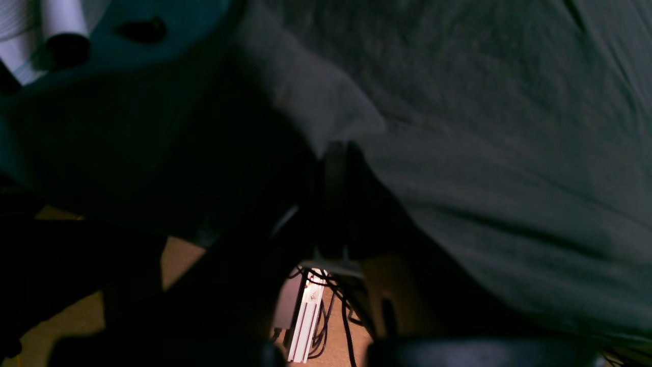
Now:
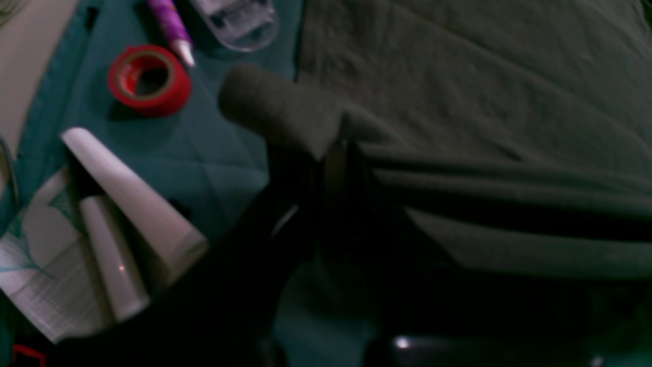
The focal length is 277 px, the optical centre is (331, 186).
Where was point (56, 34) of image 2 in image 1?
out of view
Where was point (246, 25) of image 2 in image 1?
out of view
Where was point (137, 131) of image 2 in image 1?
out of view
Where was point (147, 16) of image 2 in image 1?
out of view
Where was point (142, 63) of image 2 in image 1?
out of view
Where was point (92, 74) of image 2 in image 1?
out of view
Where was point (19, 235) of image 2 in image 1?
out of view
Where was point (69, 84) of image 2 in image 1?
out of view
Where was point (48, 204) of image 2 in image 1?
out of view
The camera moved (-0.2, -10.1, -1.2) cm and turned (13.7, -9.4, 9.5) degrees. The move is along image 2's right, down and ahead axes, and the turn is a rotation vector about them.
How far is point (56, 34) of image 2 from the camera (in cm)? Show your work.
In image 1: out of view, so can't triangulate
Estimated depth ≈ 20.4 cm
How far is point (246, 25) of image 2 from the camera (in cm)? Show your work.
In image 1: out of view, so can't triangulate
Estimated depth ≈ 19.5 cm
